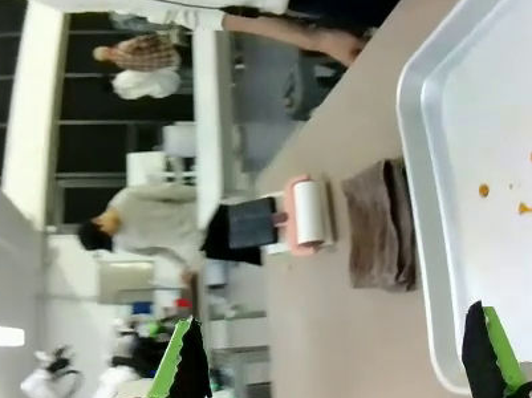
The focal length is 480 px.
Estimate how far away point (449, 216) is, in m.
0.475
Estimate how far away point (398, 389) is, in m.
0.558
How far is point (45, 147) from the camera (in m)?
6.210
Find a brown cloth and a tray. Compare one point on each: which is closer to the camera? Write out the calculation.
Brown cloth: pixel (382, 258), depth ≈ 58.5 cm
Tray: pixel (524, 74), depth ≈ 35.6 cm
Compare the depths: 35.6 < 58.5
Closer to the camera: tray
